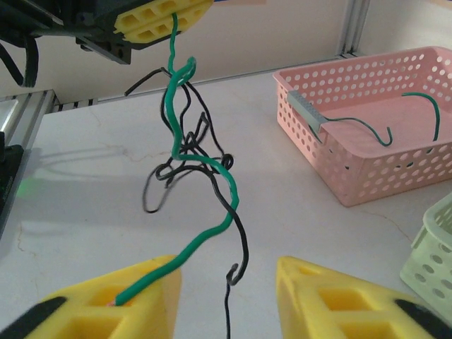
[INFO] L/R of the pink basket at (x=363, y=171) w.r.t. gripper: right
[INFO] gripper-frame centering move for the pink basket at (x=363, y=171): 13.1 centimeters right, 4.9 centimeters down
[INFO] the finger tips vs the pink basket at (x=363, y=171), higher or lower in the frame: lower
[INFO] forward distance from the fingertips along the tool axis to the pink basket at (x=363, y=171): 17.0 centimeters
